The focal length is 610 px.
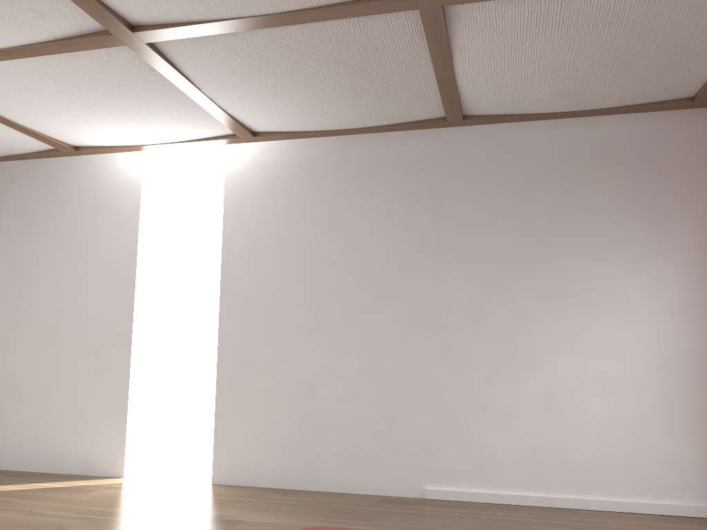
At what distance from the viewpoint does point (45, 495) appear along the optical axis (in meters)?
3.91

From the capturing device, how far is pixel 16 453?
15.4 ft

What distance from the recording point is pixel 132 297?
465 cm

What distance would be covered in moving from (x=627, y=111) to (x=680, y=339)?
141 cm

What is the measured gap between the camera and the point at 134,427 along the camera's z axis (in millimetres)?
4599

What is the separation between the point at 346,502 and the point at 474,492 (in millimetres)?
810

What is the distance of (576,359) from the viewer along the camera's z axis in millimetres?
3832

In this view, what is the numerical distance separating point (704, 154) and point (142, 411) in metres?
4.32

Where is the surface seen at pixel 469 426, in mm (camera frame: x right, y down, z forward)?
(747, 1035, 3931)

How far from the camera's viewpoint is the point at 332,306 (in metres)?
4.26

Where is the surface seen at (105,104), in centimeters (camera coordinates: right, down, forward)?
(-143, -93, 353)

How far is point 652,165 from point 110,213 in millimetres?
3920

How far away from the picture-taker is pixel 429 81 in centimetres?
328

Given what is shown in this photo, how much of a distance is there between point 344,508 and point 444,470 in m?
0.71

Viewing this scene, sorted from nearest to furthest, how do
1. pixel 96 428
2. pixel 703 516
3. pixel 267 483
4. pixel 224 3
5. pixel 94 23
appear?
pixel 224 3
pixel 94 23
pixel 703 516
pixel 267 483
pixel 96 428

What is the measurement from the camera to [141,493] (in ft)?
13.1

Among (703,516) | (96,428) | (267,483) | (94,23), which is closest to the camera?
(94,23)

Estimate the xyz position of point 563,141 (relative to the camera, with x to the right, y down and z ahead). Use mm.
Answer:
(1383, -813, 4041)

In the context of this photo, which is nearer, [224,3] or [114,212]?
[224,3]

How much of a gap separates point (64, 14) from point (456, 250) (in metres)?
2.62

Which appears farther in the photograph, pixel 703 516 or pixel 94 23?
pixel 703 516

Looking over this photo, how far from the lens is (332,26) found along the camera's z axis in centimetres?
274

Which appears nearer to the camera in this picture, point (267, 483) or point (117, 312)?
point (267, 483)
